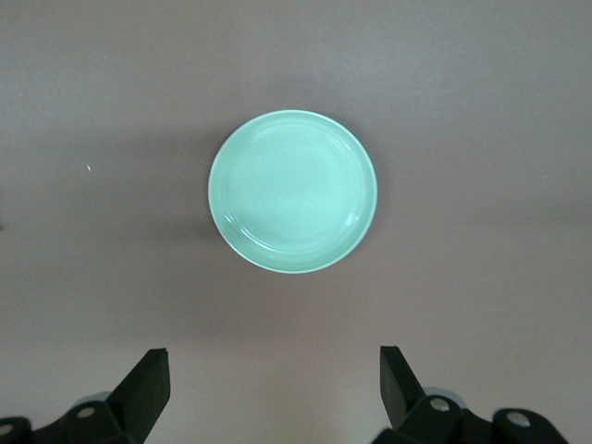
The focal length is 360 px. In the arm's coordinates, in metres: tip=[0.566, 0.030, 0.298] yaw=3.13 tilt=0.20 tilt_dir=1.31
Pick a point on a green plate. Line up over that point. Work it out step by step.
Green plate: at (292, 193)
Spot straight below the gripper: (298, 200)
Gap right in the image ≈ -0.006 m
Gap up in the image ≈ 0.008 m
Image right, in the arm's axes = (cos(yaw), sin(yaw)) = (cos(3.13), sin(3.13)) = (-1.000, 0.012)
Image up, in the arm's axes = (-sin(yaw), cos(yaw)) = (-0.012, -1.000)
Move = gap right × image right + gap up × image up = -0.006 × (-1.000, 0.012) + 0.008 × (-0.012, -1.000) = (0.006, -0.008) m
Goal = tip + move = (0.566, 0.030) + (0.006, -0.008) = (0.572, 0.022) m
Distance to move = √(0.006² + (-0.008)²) = 0.010 m
Lined up to begin with (within 0.02 m)? 0.010 < 0.02, so yes
